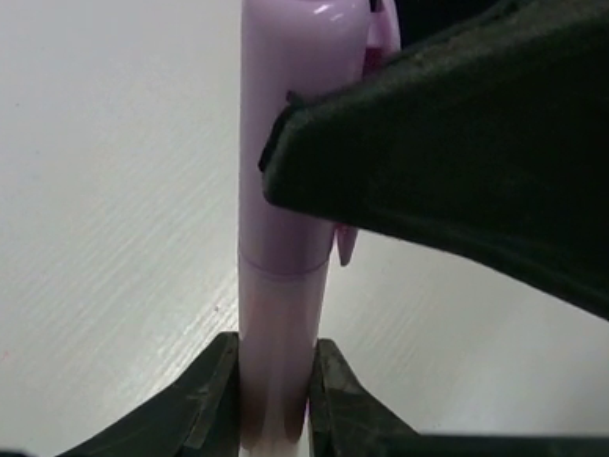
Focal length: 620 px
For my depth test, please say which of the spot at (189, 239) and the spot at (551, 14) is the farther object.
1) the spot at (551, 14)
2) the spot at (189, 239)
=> 2) the spot at (189, 239)
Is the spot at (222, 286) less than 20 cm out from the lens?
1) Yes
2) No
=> 2) No
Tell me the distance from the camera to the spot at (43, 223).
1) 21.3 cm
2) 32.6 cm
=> 2) 32.6 cm
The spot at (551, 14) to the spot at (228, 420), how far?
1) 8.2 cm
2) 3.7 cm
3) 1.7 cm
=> 1) 8.2 cm
